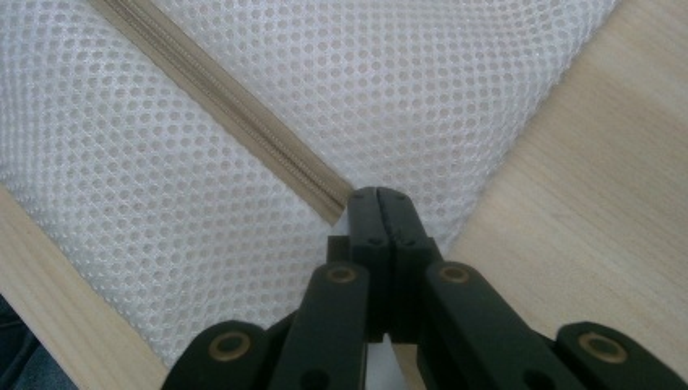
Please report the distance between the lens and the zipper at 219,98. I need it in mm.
Estimated at 106 millimeters.
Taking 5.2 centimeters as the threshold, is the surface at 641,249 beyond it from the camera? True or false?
true
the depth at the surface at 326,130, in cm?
It's about 10.0 centimeters away.
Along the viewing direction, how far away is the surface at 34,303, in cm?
I'd estimate 12.1 centimeters.
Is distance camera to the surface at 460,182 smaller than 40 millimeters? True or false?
false
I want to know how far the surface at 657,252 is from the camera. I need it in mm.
Around 107 millimeters.
